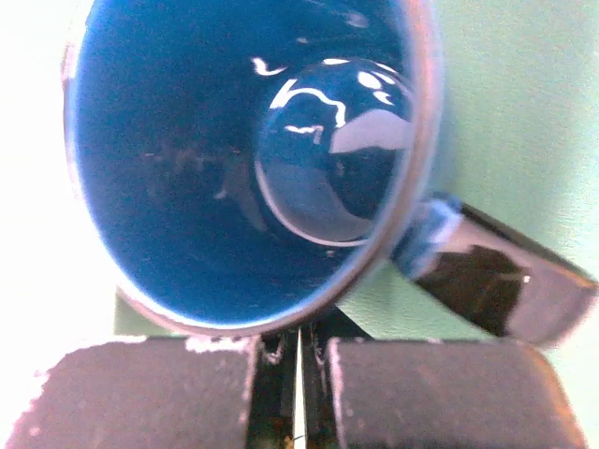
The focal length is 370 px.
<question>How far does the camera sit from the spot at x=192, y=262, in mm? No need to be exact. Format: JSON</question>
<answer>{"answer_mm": 108}</answer>
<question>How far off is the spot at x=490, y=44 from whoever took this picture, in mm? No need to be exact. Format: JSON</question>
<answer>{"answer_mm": 120}</answer>
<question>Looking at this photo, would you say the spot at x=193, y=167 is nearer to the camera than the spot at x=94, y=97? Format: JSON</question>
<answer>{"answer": false}</answer>
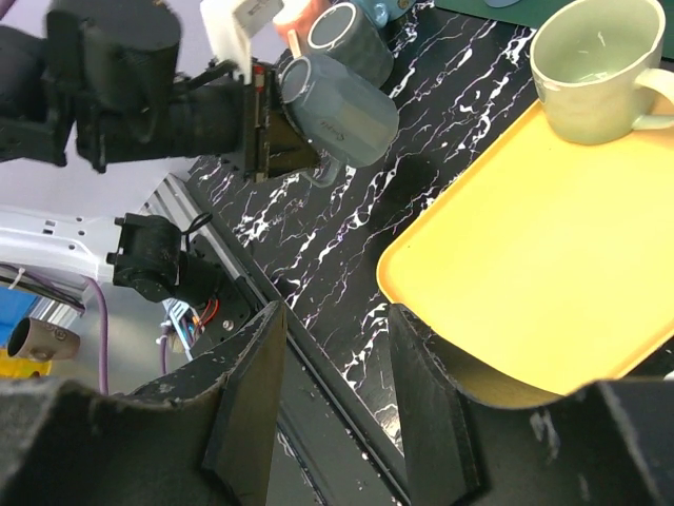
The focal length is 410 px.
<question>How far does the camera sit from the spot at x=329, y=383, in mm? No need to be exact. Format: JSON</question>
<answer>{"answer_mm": 426}</answer>
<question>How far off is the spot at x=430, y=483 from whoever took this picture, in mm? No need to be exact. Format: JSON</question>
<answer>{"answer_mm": 83}</answer>
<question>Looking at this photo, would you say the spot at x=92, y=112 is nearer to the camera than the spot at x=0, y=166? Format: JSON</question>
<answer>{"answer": true}</answer>
